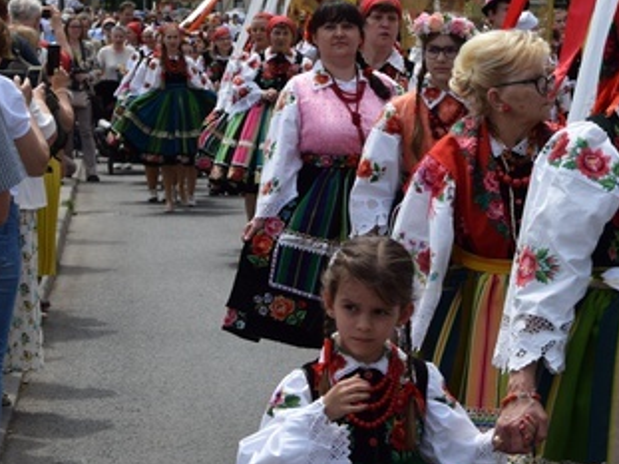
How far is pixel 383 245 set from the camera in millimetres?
4217

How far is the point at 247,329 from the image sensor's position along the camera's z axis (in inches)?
329

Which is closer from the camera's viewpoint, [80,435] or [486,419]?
[486,419]

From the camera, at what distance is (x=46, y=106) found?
742cm

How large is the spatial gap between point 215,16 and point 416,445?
82.5ft

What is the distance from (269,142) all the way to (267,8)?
876 centimetres

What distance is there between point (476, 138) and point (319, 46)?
8.84 feet

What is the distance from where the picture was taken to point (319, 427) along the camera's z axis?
13.5 feet

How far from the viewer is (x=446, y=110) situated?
6489 millimetres

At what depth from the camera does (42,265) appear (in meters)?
11.4

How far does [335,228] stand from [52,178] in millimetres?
3704

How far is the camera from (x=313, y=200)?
26.6ft

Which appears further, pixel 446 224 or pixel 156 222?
pixel 156 222

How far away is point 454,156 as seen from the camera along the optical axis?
5604 mm

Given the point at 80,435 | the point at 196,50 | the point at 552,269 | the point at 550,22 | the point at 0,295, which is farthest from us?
the point at 196,50

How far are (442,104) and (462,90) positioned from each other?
3.17 feet

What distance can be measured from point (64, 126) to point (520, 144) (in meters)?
2.72

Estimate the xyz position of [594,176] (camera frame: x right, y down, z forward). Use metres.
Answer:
(0.67, -0.13, 4.45)

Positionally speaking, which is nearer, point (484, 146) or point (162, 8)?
point (484, 146)

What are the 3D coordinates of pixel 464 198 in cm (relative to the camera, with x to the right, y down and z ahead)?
(45, -10, 555)

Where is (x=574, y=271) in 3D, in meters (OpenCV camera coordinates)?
(0.62, 0.09, 4.44)

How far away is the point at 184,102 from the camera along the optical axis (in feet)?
62.6

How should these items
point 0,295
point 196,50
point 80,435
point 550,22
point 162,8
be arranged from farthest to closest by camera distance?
point 162,8
point 196,50
point 550,22
point 80,435
point 0,295
